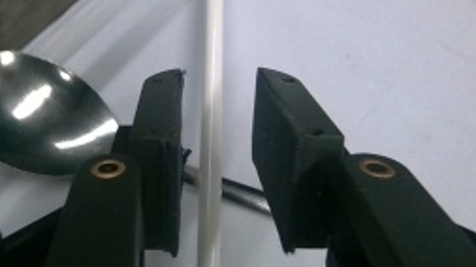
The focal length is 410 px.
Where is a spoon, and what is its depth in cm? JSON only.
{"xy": [34, 117], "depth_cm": 12.2}
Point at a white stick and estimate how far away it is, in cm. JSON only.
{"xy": [207, 264], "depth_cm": 11.1}
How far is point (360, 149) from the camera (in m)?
0.14
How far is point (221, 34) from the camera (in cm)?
15.3
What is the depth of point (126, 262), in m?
0.05
